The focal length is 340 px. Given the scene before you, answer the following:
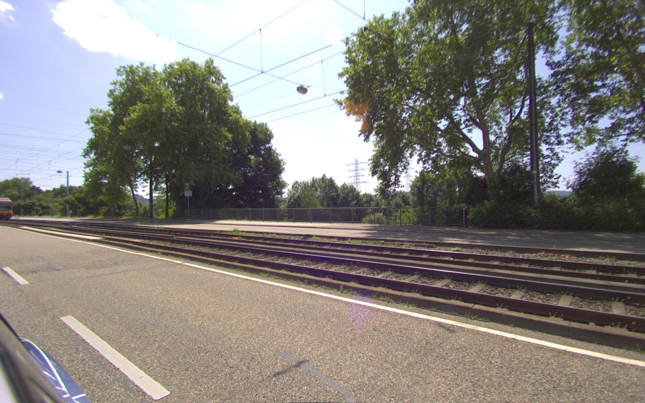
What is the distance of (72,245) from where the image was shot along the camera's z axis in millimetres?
14338

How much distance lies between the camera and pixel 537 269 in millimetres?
8451

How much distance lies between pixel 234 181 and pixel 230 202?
417 inches

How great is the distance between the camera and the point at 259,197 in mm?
51911

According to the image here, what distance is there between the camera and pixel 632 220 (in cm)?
1537

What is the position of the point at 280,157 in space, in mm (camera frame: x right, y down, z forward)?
(-6059, -6915, 54969)

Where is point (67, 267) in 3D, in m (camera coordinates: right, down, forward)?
(-6.59, 1.71, 8.83)

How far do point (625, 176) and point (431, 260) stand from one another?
585 inches

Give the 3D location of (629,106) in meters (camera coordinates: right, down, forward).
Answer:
(16.46, -4.81, 17.67)

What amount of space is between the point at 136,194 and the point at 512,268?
6602 cm

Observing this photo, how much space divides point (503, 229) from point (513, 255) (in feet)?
34.0

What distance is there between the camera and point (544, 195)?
65.1 feet

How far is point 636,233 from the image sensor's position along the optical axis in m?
15.4

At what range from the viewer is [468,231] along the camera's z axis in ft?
62.5

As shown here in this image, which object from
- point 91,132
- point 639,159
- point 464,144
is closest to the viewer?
point 639,159

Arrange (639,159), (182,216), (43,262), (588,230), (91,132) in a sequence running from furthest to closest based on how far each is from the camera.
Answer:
(91,132) → (182,216) → (639,159) → (588,230) → (43,262)

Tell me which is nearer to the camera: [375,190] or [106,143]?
[375,190]

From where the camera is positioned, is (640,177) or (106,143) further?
(106,143)

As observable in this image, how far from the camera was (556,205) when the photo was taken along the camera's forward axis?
1791 cm

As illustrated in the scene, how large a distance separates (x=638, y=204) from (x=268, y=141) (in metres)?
44.9

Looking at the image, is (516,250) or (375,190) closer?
(516,250)

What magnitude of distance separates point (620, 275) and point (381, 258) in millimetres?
5424

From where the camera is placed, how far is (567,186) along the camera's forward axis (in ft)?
65.4
